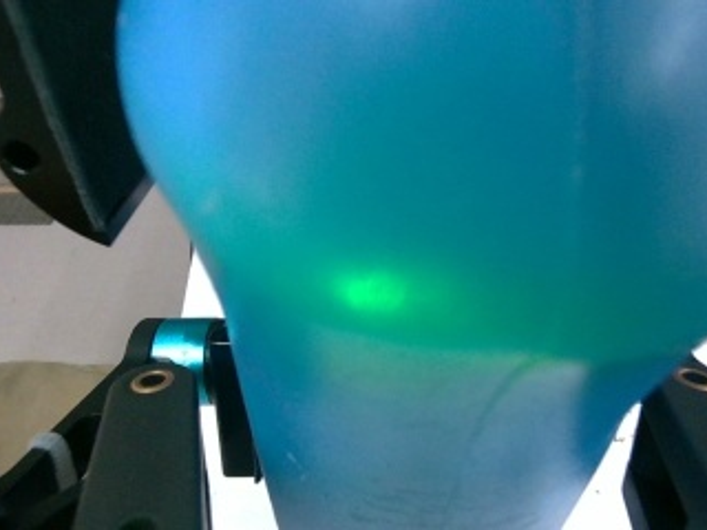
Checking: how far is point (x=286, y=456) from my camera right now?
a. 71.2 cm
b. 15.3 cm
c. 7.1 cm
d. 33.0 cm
c
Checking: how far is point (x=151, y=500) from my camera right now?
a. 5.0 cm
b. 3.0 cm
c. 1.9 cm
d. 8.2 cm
a
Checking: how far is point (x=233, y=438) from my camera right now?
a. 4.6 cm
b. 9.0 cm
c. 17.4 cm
b
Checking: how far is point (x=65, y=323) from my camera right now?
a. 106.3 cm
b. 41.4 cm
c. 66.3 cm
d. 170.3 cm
a
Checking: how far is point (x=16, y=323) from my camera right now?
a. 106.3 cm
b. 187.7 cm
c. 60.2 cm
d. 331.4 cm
a
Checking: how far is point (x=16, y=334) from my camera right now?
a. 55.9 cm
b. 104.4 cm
b
